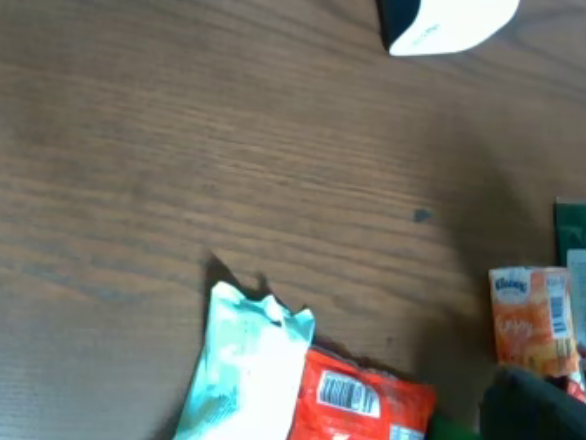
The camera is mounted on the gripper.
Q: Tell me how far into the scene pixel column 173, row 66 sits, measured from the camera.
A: Pixel column 173, row 66 lies at roughly 37.4 cm from the camera.
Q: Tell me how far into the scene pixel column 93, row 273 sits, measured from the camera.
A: Pixel column 93, row 273 lies at roughly 33.8 cm from the camera.
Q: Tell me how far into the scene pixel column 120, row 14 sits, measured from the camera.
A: Pixel column 120, row 14 lies at roughly 36.1 cm from the camera.
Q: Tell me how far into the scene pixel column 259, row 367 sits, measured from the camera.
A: Pixel column 259, row 367 lies at roughly 35.1 cm from the camera.
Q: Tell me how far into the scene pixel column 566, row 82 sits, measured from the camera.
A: Pixel column 566, row 82 lies at roughly 53.5 cm from the camera.
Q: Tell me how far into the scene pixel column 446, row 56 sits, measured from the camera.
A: Pixel column 446, row 56 lies at roughly 47.8 cm from the camera.
